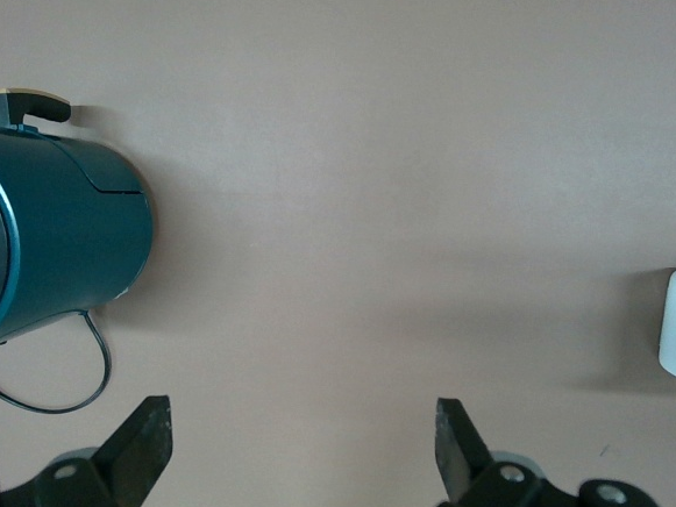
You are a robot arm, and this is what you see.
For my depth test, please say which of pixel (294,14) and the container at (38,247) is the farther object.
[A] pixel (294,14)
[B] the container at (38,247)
A

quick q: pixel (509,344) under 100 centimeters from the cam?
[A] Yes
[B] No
A

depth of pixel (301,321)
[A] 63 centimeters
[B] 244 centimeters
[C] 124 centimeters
A

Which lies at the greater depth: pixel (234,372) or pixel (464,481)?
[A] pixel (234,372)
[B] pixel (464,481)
A

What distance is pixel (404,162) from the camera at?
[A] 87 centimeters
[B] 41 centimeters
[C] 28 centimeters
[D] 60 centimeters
D

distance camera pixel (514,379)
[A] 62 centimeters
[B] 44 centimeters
A

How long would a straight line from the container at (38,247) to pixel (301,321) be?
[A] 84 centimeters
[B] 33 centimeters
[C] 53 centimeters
B

